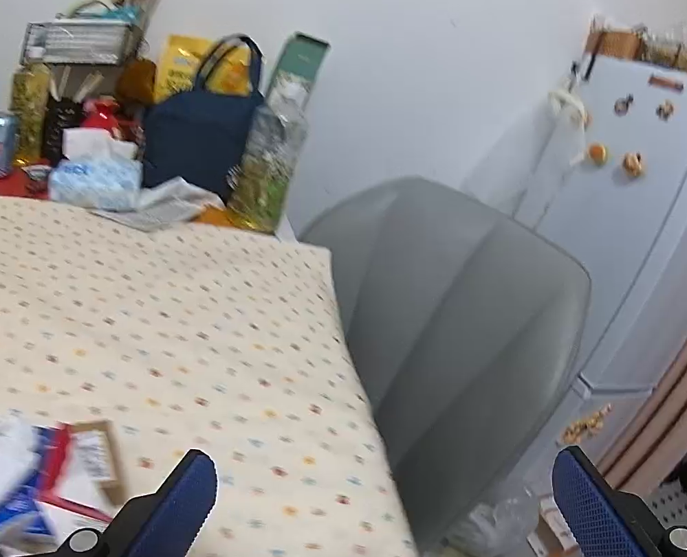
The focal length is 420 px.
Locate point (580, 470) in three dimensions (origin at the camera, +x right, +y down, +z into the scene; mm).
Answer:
(58, 46, 85)

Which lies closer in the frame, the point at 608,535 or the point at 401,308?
the point at 608,535

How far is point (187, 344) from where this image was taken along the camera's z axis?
34.9 centimetres

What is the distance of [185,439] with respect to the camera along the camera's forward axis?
10.10 inches

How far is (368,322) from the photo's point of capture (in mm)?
678

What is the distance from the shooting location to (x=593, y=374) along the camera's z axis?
2.906 ft

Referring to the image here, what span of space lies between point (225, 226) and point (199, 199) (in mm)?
81

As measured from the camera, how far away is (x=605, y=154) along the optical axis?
36.34 inches

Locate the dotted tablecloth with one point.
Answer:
(142, 334)

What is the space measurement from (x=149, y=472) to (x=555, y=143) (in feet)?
4.042

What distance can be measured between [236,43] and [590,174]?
2.985ft

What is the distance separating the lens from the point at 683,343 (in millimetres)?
991

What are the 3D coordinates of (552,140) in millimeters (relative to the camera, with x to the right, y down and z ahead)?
(596, -424, 1089)

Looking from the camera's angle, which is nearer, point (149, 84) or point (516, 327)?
point (516, 327)

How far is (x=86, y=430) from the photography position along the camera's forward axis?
200 millimetres

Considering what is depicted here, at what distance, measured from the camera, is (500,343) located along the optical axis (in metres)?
0.537

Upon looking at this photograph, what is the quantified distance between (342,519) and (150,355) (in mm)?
201

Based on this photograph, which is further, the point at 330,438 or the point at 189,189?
the point at 189,189
